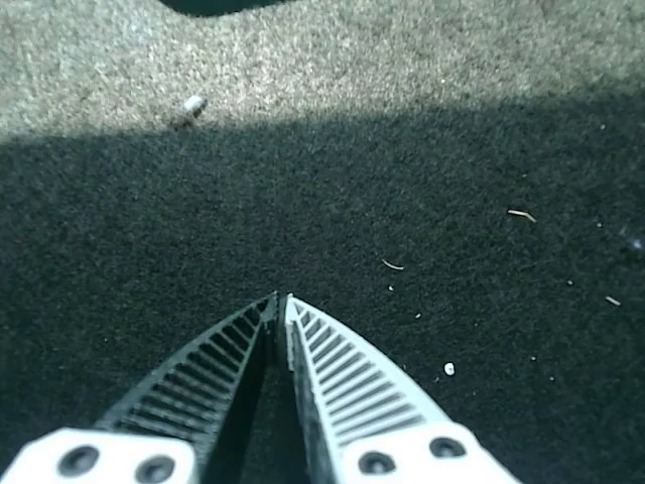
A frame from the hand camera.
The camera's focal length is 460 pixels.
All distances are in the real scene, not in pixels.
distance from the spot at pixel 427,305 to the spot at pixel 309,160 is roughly 5.5 centimetres
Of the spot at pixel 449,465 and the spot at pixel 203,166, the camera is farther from the spot at pixel 203,166.
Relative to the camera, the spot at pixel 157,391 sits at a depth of 9.0 centimetres.
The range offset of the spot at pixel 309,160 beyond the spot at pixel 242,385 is 3.7 centimetres.
